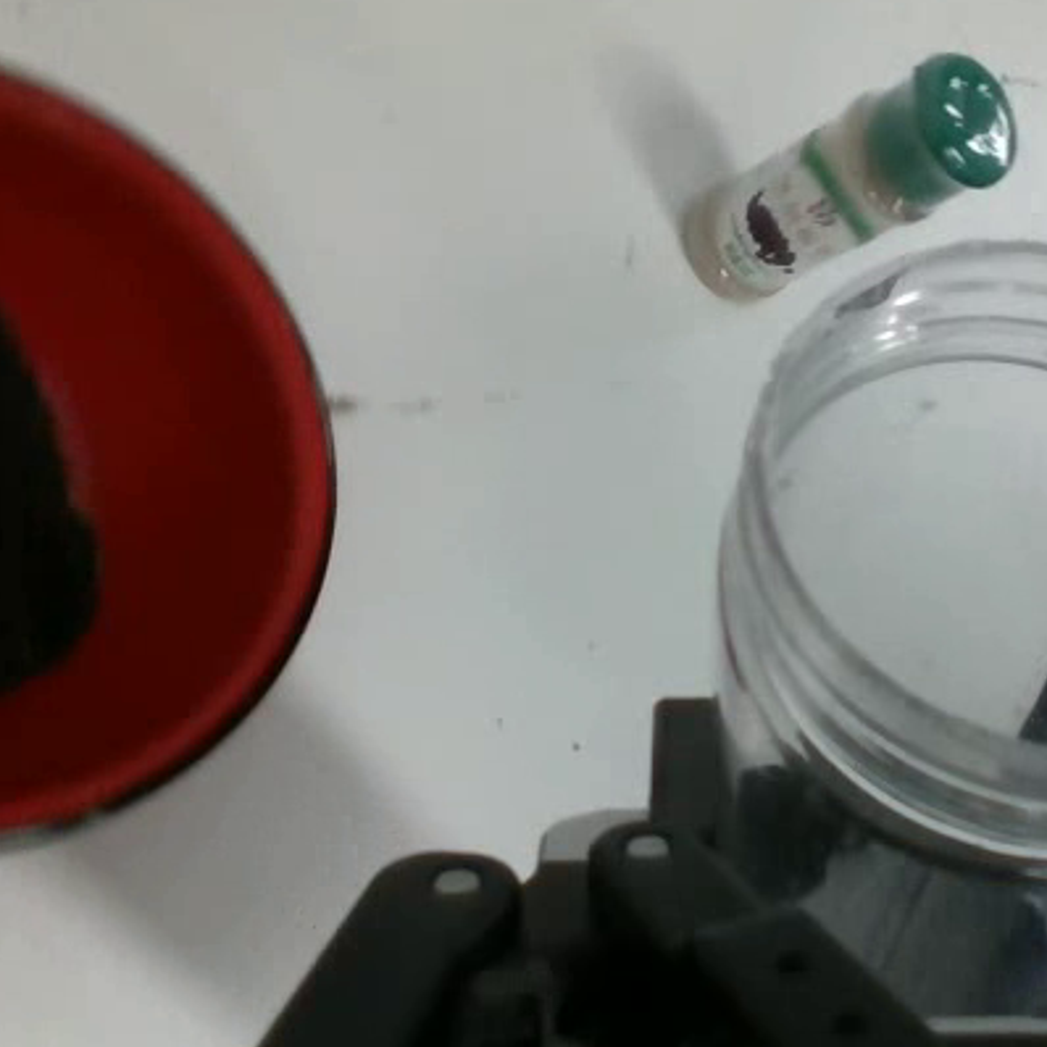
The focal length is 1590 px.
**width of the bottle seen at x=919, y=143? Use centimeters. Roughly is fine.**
Just about 3 cm.

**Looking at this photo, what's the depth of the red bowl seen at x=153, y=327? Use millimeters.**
345 mm, roughly.

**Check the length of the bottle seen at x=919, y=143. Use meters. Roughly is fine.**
It measures roughly 0.11 m.

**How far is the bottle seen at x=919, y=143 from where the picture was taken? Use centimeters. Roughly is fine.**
Roughly 41 cm from the viewpoint.

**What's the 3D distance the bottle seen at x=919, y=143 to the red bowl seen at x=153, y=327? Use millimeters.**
I get 197 mm.

